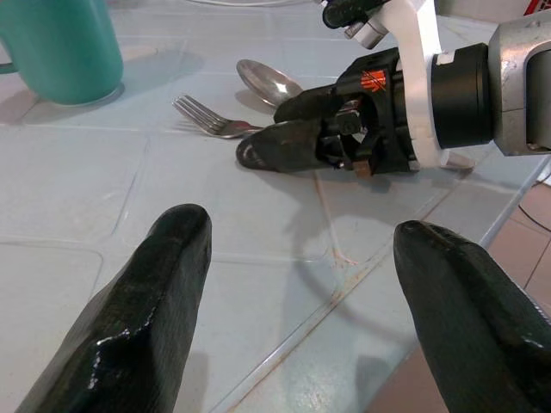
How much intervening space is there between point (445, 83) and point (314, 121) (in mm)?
64

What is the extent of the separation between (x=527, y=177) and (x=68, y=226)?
0.260m

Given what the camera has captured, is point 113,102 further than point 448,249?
Yes

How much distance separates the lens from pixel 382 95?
162 mm

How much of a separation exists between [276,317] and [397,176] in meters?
0.113

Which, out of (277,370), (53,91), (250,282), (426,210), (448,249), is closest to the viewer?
(448,249)

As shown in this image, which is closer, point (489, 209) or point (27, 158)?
point (489, 209)

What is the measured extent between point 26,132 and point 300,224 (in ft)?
0.710

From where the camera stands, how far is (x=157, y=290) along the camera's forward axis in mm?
63

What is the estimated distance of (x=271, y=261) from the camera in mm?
164

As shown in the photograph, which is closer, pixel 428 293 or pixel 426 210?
pixel 428 293

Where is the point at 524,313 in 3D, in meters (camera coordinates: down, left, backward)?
(0.019, -0.043, -0.060)

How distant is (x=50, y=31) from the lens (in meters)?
0.236

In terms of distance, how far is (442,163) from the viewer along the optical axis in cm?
17.3

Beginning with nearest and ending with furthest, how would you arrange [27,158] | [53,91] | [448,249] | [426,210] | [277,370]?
[448,249]
[277,370]
[426,210]
[27,158]
[53,91]

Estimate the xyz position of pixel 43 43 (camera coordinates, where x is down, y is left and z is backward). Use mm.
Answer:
(-111, 160, -239)

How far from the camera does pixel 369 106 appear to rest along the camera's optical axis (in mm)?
173

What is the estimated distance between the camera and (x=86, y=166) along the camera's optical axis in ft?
0.725

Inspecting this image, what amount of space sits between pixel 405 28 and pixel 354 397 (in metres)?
0.146

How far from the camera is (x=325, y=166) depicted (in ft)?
0.629

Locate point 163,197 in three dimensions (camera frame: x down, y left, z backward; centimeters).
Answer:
(-0.4, 6.4, -19.7)

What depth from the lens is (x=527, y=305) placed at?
0.062 metres
